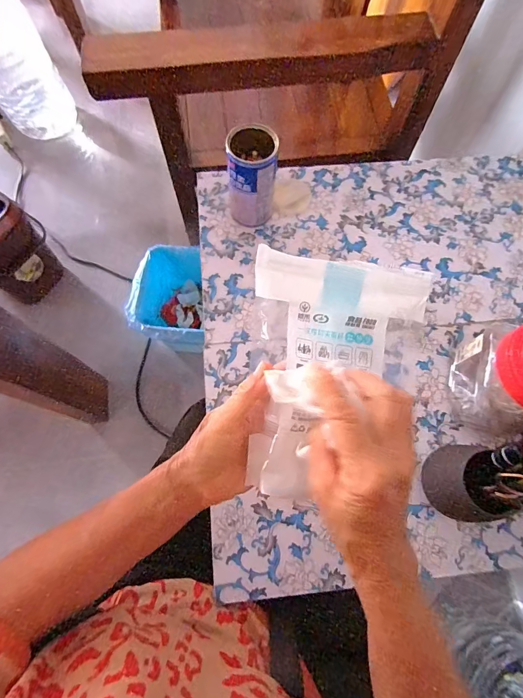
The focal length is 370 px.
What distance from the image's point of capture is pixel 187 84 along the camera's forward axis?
612 mm

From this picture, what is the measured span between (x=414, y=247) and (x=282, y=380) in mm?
395

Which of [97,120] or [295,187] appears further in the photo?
[97,120]

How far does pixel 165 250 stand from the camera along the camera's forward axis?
2.969ft

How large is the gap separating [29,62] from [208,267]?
1301 millimetres

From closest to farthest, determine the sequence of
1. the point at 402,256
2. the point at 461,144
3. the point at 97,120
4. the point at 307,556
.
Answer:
the point at 307,556, the point at 402,256, the point at 461,144, the point at 97,120

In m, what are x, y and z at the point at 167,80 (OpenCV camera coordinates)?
(-0.154, -0.436, 0.596)

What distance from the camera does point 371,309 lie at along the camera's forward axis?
316mm

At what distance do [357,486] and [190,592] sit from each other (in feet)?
0.97

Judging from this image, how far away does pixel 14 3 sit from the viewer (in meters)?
1.11

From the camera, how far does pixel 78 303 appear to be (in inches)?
46.66

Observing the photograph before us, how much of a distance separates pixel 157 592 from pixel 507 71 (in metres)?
1.04

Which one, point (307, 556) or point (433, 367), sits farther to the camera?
point (433, 367)

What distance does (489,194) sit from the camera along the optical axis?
22.99 inches

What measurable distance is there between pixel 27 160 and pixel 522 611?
2.06m

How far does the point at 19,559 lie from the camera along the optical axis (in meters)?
0.28

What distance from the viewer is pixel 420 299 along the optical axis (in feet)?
1.04

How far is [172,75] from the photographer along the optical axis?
1.944 feet

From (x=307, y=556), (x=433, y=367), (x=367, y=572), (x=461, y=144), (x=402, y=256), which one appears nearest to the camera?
(x=367, y=572)

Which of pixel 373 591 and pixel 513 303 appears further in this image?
pixel 513 303

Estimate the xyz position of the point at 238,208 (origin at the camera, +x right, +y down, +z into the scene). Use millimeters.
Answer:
(-33, -202, 527)

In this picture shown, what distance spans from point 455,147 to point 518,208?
1.272 ft

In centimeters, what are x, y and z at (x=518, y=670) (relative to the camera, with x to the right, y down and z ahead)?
(41.8, 52.2, 59.6)
